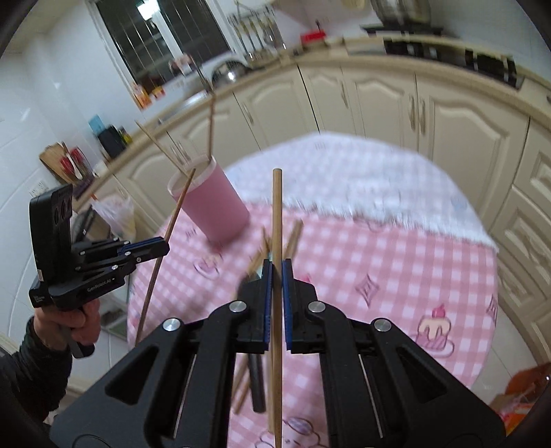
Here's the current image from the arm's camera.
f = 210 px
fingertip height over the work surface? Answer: 10.5 cm
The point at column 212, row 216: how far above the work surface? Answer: 5.3 cm
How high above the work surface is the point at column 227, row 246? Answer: 0.0 cm
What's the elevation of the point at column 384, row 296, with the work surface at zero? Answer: 0.0 cm
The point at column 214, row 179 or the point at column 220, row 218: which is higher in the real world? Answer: the point at column 214, row 179
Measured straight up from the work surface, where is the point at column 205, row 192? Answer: 8.8 cm
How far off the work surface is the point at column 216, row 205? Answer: 6.3 cm
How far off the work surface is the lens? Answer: 21.6 cm
